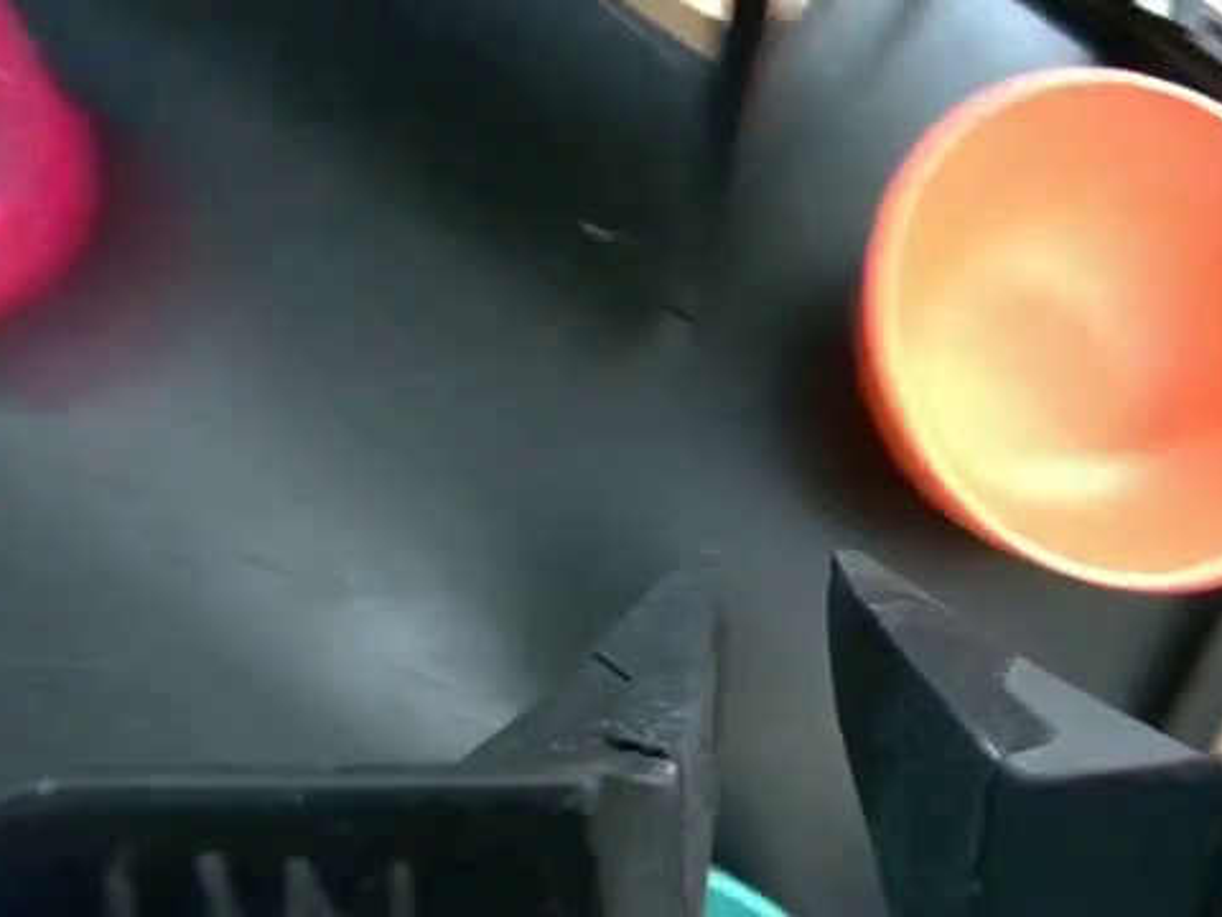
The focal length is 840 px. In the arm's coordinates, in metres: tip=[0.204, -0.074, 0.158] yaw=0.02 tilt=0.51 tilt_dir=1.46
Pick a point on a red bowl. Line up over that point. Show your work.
Red bowl: pixel (1121, 345)
Going straight down, the gripper lands at: (713, 588)
Error right in the image: about 0.145 m
Error up in the image: about 0.085 m
Image right, in the arm's axes = (cos(yaw), sin(yaw)) = (cos(0.02), sin(0.02)) = (1.000, 0.020)
Image up, in the arm's axes = (-sin(yaw), cos(yaw)) = (-0.020, 1.000)
Move = error right * image right + error up * image up = 0.145 * (1.000, 0.020) + 0.085 * (-0.020, 1.000) = (0.143, 0.088) m
Goal = tip + move = (0.204, -0.074) + (0.143, 0.088) = (0.347, 0.014) m
Distance to move = sqrt(0.143^2 + 0.088^2) = 0.168 m
Already lined up (within 0.02 m)? 0.168 >= 0.02, so no
